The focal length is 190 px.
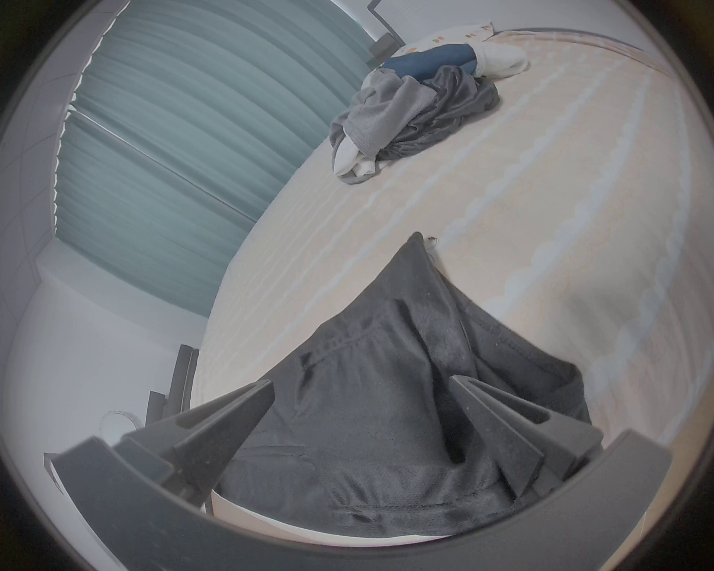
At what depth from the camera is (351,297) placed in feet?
0.716

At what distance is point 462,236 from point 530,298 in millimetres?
78

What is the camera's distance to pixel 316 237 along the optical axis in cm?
35.8

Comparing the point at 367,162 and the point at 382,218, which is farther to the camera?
the point at 367,162

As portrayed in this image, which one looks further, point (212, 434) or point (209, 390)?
point (209, 390)

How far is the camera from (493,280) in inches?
4.77

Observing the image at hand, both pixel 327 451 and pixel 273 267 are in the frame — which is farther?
pixel 273 267

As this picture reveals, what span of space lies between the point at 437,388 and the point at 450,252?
11.0cm

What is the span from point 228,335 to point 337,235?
1.750 feet

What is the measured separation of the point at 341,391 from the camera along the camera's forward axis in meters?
0.167

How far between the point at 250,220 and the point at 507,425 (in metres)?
1.869

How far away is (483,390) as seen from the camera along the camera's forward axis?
67mm

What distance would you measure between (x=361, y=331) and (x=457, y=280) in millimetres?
98

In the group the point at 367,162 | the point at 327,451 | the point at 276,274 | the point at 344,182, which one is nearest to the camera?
the point at 327,451

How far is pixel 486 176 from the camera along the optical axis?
15.5 centimetres

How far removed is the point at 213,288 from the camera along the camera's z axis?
6.282ft

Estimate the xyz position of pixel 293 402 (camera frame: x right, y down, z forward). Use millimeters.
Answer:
(-75, 138, 203)

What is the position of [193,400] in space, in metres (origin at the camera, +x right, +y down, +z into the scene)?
(-0.775, 0.544, 0.657)

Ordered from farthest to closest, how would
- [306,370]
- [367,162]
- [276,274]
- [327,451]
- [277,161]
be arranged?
1. [277,161]
2. [276,274]
3. [367,162]
4. [306,370]
5. [327,451]

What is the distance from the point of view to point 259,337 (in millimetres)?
363

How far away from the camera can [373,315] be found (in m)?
0.181

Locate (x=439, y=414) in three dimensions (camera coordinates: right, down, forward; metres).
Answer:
(0.052, 0.080, 0.100)

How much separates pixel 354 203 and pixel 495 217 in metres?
0.231
